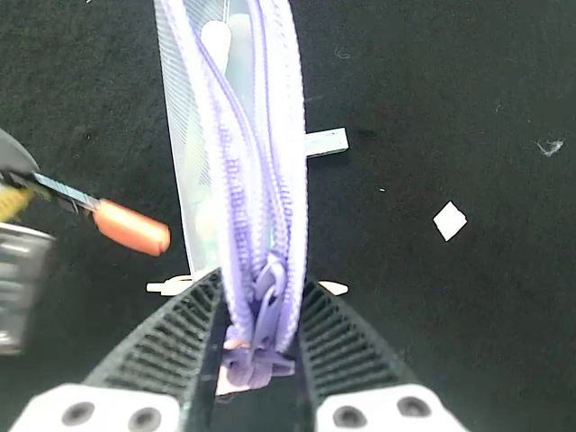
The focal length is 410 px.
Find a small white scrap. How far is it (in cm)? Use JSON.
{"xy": [451, 220], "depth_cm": 31.6}
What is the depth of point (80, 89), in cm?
30.1
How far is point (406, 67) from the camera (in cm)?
32.8
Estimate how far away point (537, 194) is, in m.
0.326
